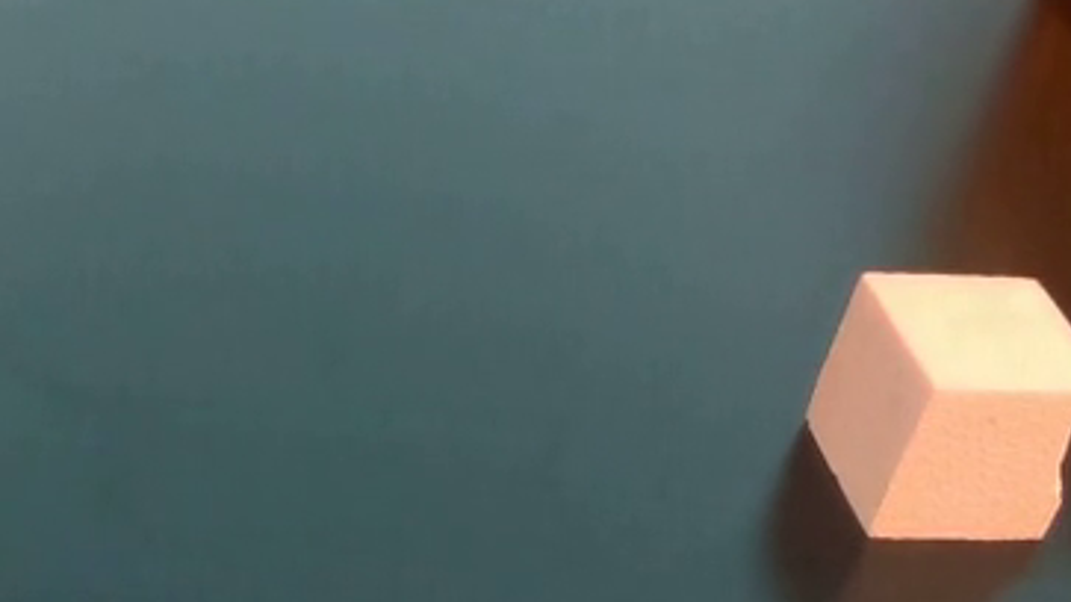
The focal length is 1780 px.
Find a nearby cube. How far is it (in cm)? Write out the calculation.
Pixel: (957, 411)
Endpoints: (961, 275), (961, 541)
Apparent span = 541 - 275 = 266 px
True span ~ 5.1 cm
Distance = focal length * true span / apparent span = 1780 * 5.1 / 266 = 34.1 cm
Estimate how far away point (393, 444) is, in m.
0.343
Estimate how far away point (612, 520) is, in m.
0.334
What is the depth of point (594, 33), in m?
0.490
